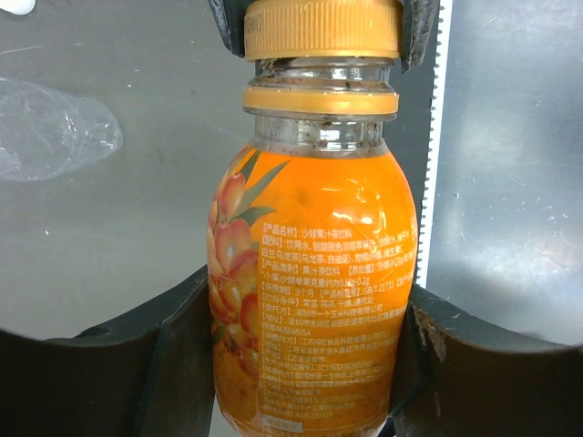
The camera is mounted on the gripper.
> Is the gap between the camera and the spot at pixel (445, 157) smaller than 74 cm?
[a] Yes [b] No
[a]
